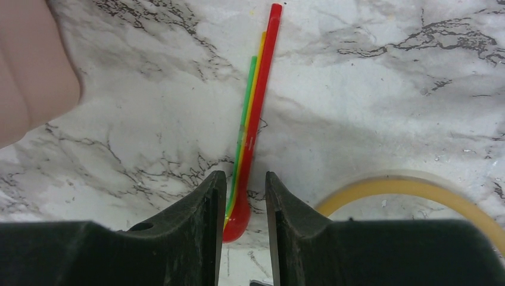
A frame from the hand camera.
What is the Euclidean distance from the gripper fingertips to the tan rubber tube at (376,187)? 72 millimeters
